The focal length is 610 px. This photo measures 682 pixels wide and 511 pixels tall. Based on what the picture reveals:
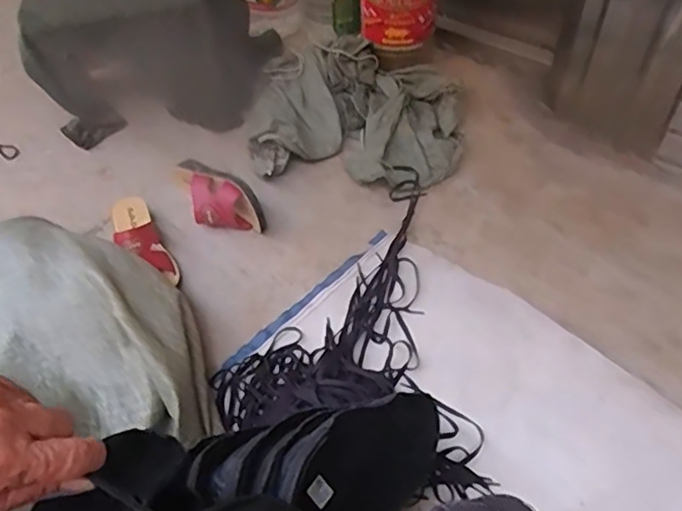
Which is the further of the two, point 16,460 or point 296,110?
point 296,110

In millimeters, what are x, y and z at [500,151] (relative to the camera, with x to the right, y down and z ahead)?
(298, -195, 1135)

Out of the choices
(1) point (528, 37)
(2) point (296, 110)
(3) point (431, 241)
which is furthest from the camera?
(1) point (528, 37)

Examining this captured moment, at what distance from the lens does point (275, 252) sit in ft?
3.457

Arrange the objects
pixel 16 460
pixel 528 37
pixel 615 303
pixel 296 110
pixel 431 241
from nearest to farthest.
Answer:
pixel 16 460, pixel 615 303, pixel 431 241, pixel 296 110, pixel 528 37

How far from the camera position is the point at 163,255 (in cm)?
103.9

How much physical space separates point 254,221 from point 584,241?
56.8 centimetres

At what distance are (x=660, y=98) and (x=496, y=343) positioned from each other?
555 millimetres

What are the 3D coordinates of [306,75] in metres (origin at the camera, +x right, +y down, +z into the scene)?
(-0.070, -0.365, 1.232)

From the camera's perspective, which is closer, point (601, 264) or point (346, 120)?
point (601, 264)

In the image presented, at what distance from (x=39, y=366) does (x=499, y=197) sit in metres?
0.792

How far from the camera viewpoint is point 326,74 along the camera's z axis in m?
1.241

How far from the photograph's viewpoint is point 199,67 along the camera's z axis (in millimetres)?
1300

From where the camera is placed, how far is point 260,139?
44.36 inches

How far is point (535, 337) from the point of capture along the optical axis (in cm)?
90.8

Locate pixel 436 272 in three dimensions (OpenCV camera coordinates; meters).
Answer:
(0.156, 0.028, 0.992)

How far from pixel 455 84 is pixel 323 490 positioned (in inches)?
33.64

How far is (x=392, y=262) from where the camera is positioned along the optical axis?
1.009m

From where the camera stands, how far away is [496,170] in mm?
1127

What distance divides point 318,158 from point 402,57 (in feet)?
1.006

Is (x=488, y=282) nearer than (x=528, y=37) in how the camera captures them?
Yes

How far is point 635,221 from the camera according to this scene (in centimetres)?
105.7

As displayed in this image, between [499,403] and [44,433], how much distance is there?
65.4 cm
